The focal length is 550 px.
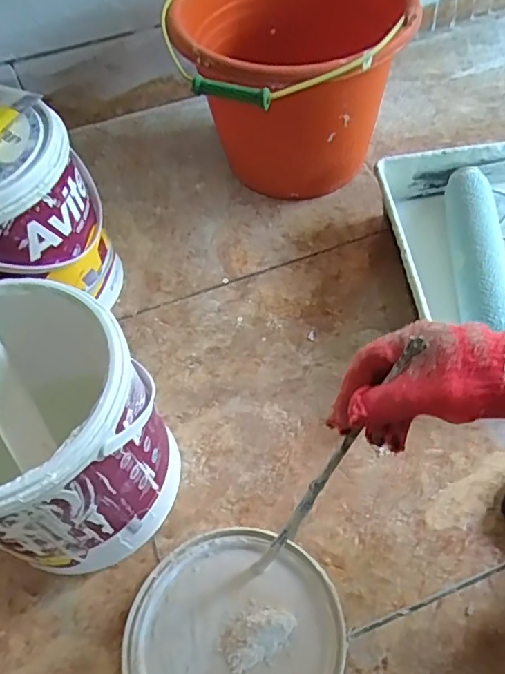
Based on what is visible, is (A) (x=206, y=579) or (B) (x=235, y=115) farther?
(B) (x=235, y=115)

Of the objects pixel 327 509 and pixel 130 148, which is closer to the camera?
pixel 327 509

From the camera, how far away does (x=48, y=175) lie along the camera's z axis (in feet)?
1.681

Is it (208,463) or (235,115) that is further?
(235,115)

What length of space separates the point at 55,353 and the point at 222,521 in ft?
0.688

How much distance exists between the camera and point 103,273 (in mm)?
626

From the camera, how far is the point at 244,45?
2.429 ft

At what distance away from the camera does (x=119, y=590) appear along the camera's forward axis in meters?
0.477

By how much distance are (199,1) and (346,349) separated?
1.450 feet

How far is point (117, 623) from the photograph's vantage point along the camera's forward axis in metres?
0.461

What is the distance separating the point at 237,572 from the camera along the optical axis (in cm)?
47.3

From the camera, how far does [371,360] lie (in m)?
0.361

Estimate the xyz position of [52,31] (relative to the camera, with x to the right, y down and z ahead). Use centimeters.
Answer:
(-25.4, -38.9, 75.7)

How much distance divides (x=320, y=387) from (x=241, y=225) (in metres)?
0.256

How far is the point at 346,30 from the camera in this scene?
2.324 ft

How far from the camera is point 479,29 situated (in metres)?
0.920

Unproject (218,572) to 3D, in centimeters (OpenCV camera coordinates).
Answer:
(-3.0, 20.8, 47.4)

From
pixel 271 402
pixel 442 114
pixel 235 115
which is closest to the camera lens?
pixel 271 402

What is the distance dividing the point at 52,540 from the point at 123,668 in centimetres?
12.5

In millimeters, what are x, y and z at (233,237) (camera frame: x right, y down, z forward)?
(-23, -123, 705)

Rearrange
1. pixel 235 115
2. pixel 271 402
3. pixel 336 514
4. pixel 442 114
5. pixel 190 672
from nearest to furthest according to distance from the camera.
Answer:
pixel 190 672
pixel 336 514
pixel 271 402
pixel 235 115
pixel 442 114

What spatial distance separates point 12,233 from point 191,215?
26.7 cm

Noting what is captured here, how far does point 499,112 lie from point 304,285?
16.67 inches
